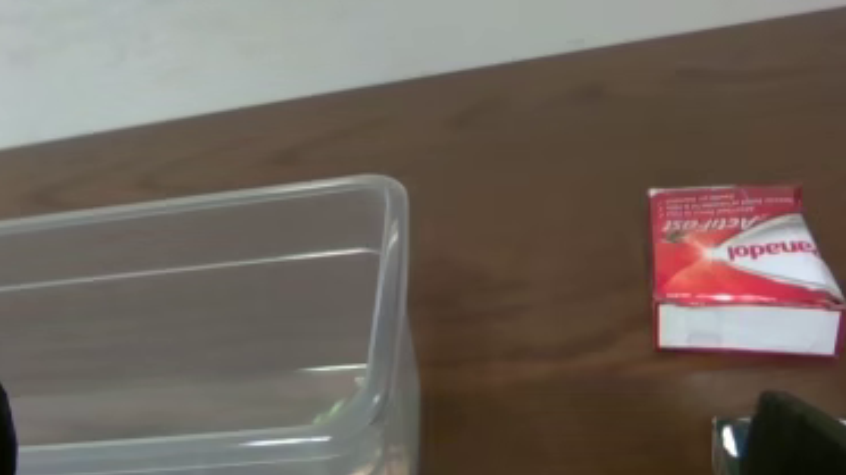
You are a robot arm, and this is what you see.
Q: Is the container at (x=185, y=326) within a radius of 50 cm around the gripper fingertips?
A. Yes B. No
A: A. Yes
Q: If the gripper were to line up with the red-and-white box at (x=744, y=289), would it shift left or right?
A. right B. left
A: A. right
Q: How far should the end effector advance along its axis to be level with the red-and-white box?
A. 27.8 cm B. 17.9 cm
A: B. 17.9 cm
